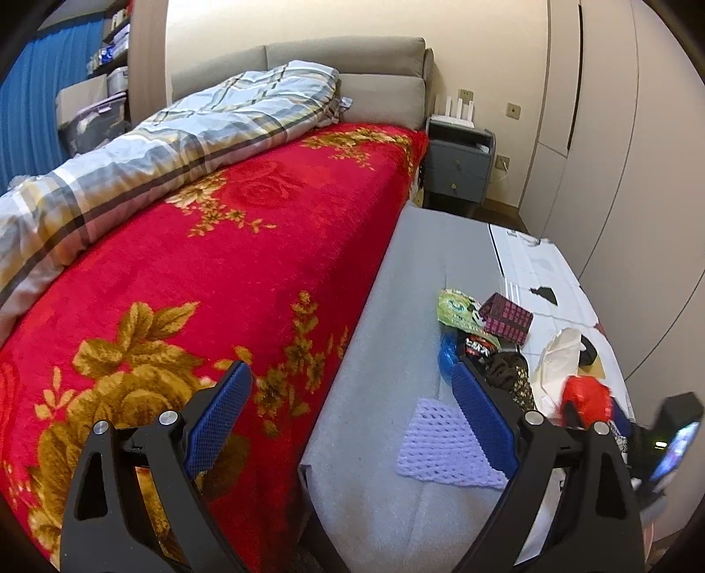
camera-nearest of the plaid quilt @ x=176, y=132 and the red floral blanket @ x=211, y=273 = The red floral blanket
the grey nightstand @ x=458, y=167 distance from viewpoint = 1.127 meters
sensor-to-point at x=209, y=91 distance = 0.973 meters
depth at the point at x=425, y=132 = 1.087 meters
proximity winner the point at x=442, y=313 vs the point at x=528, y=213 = The point at x=442, y=313
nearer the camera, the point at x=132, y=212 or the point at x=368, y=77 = The point at x=132, y=212
